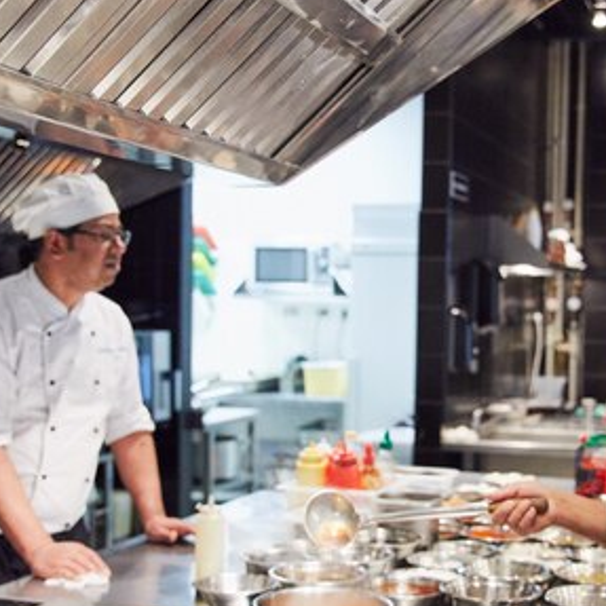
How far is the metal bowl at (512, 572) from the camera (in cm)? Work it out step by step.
Edges: (466, 566), (550, 575)
Real span ~ 19.5 cm
Span in the image = sqrt((550 - 466)**2 + (575 - 566)**2) = 84 px
Focal length ~ 1150 px
Distance from the camera = focal length * real span / span in the image = 1150 * 19.5 / 84 = 267.0 cm
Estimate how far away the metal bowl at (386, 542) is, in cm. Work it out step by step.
Edges: (356, 541), (427, 546)
Real span ~ 18.0 cm
Span in the image = sqrt((427 - 356)**2 + (546 - 541)**2) = 71 px
Distance from the camera = focal length * real span / span in the image = 1150 * 18.0 / 71 = 291.5 cm
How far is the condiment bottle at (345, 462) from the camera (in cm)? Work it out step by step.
Edges: (343, 441), (344, 489)
Real span ~ 14.4 cm
Span in the image = sqrt((344 - 343)**2 + (489 - 441)**2) = 48 px
Distance from the camera = focal length * real span / span in the image = 1150 * 14.4 / 48 = 345.0 cm
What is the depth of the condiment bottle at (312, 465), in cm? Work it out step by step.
Edges: (313, 442), (313, 487)
Real span ~ 13.6 cm
Span in the image = 487 - 442 = 45 px
Distance from the camera = focal length * real span / span in the image = 1150 * 13.6 / 45 = 347.6 cm
